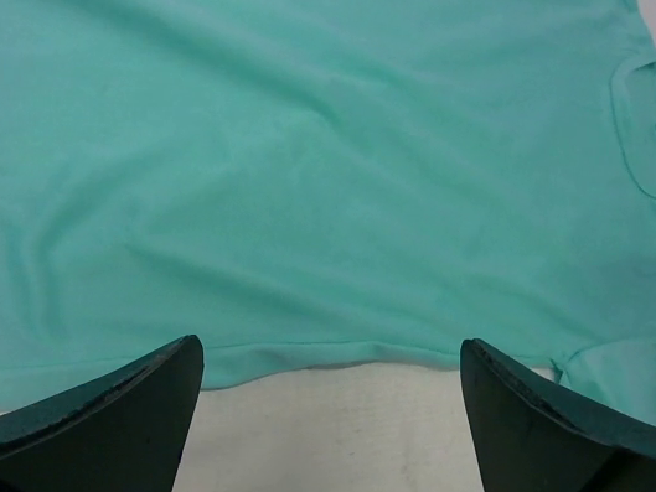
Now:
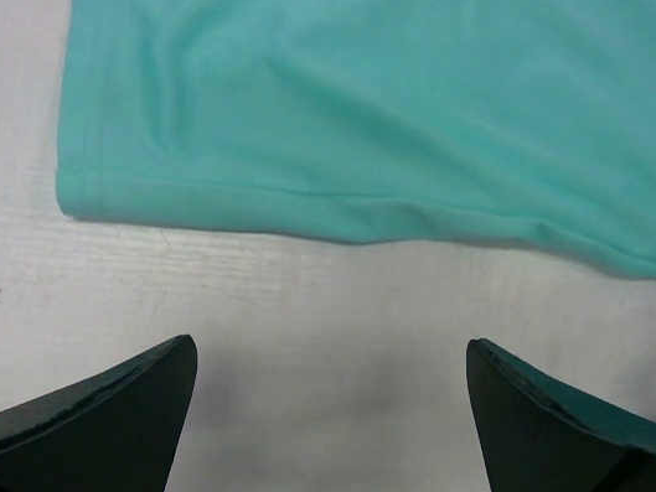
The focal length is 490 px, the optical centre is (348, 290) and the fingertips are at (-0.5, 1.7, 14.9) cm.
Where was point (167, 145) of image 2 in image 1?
[42, 334]
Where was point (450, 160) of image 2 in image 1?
[296, 305]
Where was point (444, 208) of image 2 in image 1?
[295, 346]
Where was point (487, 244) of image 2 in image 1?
[336, 367]
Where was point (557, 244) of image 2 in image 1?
[391, 357]
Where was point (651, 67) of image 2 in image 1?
[441, 204]
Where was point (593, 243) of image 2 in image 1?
[419, 351]
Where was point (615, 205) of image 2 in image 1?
[431, 317]
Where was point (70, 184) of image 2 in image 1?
out of view
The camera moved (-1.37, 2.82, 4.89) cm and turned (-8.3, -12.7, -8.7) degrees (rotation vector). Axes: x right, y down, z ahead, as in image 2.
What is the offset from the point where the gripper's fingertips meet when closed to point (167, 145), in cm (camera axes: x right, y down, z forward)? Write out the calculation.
Match in image 1: (42, 334)
Lens distortion: small
Without the rotation = (42, 334) rotated by (8.3, 12.7, 8.7) degrees = (178, 228)
Parallax in y = 228 - 145 = 83 px
Pixels from centre = 228 - 290 = -62 px
Depth = (focal length × move down - pixels from centre × move ahead) / parallax = (490 × 2.82 - (-62) × 4.89) / 83 = (1381.8 - (-303.18)) / 83 = 1684.98 / 83 = 20.3 cm
Right of the camera = (x - centre x) × depth / focal length = (167 - 348) × 20.3 / 490 = -7.5 cm
Down from the camera = (y - centre y) × depth / focal length = (145 - 290) × 20.3 / 490 = -6.0 cm
From the fingertips = (right, down, depth) - fingertips = (-7.5, -6.0, 20.3) - (-0.5, 1.7, 14.9) = (-7.0, -7.7, 5.4) cm
Between the fingers? no
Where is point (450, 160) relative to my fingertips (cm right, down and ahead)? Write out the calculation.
Match in image 1: (296, 305)
Lens distortion: small
Without the rotation = (296, 305) rotated by (8.3, 12.7, 8.7) degrees = (409, 234)
Parallax in y = 234 - 160 = 74 px
Pixels from centre = 234 - 290 = -56 px
Depth = (focal length × move down - pixels from centre × move ahead) / parallax = (490 × 2.82 - (-56) × 4.89) / 74 = (1381.8 - (-273.84)) / 74 = 1655.64 / 74 = 22.4 cm
Right of the camera = (x - centre x) × depth / focal length = (450 - 348) × 22.4 / 490 = 4.7 cm
Down from the camera = (y - centre y) × depth / focal length = (160 - 290) × 22.4 / 490 = -5.9 cm
From the fingertips = (right, down, depth) - fingertips = (4.7, -5.9, 22.4) - (-0.5, 1.7, 14.9) = (5.2, -7.6, 7.5) cm
Between the fingers? no
